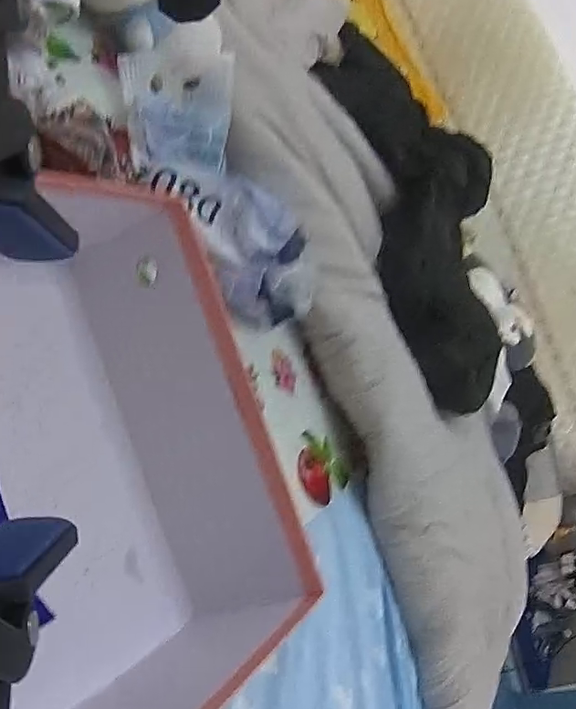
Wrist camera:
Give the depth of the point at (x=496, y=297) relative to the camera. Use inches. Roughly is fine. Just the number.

63

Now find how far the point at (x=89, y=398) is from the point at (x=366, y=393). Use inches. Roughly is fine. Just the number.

15

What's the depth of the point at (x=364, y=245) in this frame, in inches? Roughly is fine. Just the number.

37

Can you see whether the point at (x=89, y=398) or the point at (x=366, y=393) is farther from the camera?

point at (x=366, y=393)

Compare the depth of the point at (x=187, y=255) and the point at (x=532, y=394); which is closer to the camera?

point at (x=187, y=255)

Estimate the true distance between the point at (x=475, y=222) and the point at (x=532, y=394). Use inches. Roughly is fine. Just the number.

22

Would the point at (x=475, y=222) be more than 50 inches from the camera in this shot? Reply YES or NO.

YES

